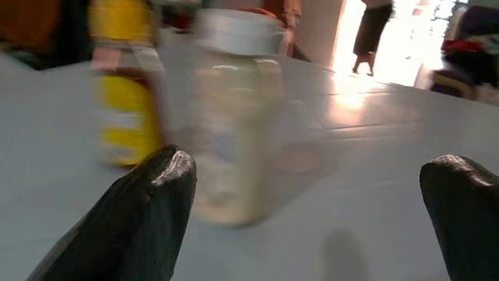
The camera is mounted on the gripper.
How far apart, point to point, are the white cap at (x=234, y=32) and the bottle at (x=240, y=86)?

Roughly 3.1 centimeters.

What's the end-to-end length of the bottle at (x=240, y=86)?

My estimate is 14.2 centimeters.

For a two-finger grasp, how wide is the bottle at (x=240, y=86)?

That'd be about 4.8 centimeters.

